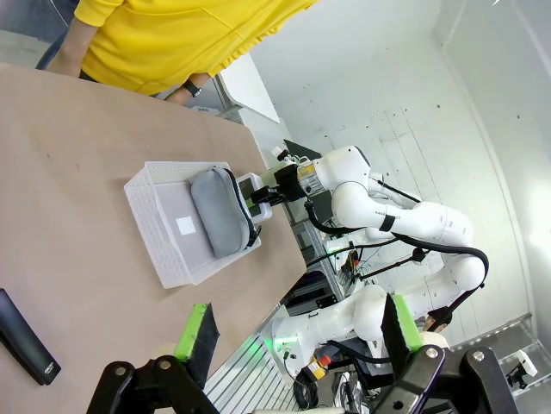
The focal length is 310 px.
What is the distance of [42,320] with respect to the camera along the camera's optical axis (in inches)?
11.21

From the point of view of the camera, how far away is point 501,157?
2375mm

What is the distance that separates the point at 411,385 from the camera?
0.240 feet

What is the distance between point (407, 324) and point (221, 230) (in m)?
0.567

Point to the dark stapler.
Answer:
[26,341]

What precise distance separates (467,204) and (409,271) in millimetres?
863

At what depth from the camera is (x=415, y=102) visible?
9.006 ft

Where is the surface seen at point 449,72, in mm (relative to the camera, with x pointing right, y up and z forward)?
(1748, 1405, 2593)

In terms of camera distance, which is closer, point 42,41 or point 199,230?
point 199,230

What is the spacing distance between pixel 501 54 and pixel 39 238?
9.558 ft

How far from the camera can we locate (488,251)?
2.500 meters

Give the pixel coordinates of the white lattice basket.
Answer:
(164, 237)

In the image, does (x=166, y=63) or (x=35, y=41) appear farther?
(x=35, y=41)

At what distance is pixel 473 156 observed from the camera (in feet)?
8.362

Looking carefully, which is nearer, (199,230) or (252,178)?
(199,230)

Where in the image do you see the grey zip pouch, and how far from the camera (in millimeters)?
[219,211], 653 millimeters

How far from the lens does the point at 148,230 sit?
1.605 feet

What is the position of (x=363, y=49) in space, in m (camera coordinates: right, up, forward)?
(0.850, 1.573, 2.679)

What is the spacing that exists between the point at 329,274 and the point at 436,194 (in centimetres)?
159.8

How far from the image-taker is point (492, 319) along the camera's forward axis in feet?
8.119
